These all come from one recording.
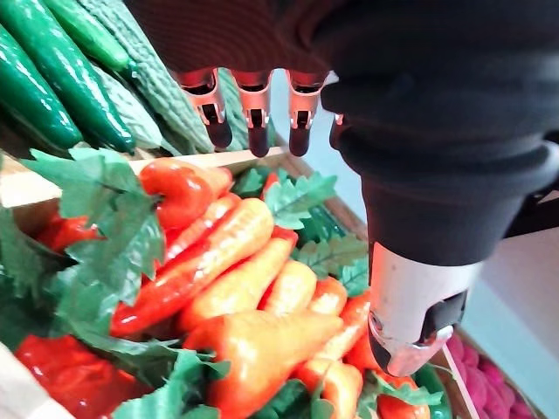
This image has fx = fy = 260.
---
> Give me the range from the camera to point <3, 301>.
It's 11.5 centimeters away.
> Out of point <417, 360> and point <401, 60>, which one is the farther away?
Point <417, 360>, by depth.
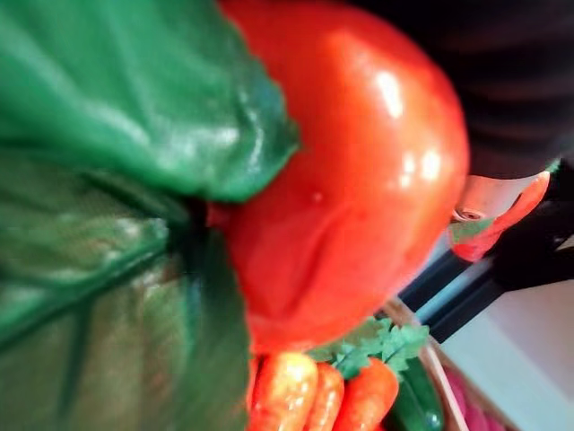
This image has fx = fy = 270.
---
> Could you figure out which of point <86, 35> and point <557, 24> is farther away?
Point <557, 24> sits farther back.
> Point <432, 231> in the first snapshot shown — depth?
Point <432, 231> in the first snapshot shown sits about 7.0 centimeters away.
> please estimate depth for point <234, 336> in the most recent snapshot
Approximately 6.9 centimeters.
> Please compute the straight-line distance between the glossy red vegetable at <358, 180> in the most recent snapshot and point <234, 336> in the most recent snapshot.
Around 4.9 centimeters, point to point.
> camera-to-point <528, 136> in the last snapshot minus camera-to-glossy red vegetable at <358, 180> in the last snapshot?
2.1 centimeters farther.
